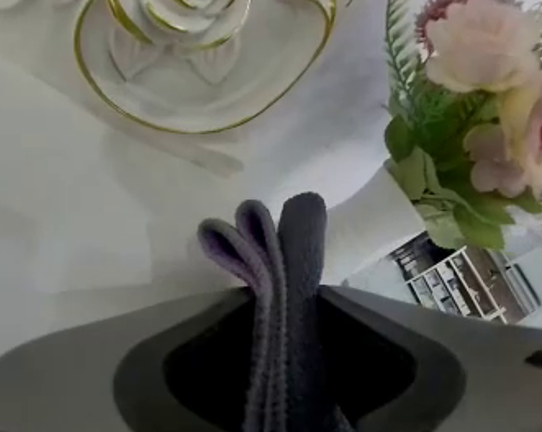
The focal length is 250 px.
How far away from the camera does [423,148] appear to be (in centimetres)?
11.9

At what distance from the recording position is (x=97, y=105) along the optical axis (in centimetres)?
11.5

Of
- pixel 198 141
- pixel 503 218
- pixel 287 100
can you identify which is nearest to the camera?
pixel 503 218

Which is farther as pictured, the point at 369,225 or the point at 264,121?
the point at 264,121

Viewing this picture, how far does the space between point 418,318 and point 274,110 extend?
0.578 feet

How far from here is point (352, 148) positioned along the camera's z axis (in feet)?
0.856

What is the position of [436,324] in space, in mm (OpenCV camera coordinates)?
(48, 35, 65)

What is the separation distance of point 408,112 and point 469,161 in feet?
0.136

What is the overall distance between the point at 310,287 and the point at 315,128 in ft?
0.542

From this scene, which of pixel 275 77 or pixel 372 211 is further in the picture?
pixel 372 211

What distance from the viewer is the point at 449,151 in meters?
0.109

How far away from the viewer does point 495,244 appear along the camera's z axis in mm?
110

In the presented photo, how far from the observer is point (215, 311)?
3.45 inches

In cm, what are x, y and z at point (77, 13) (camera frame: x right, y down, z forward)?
(-9.2, -8.6, 7.2)

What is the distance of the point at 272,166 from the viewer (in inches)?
9.57

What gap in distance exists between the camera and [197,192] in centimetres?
17.8

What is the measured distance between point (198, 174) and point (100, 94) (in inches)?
3.56
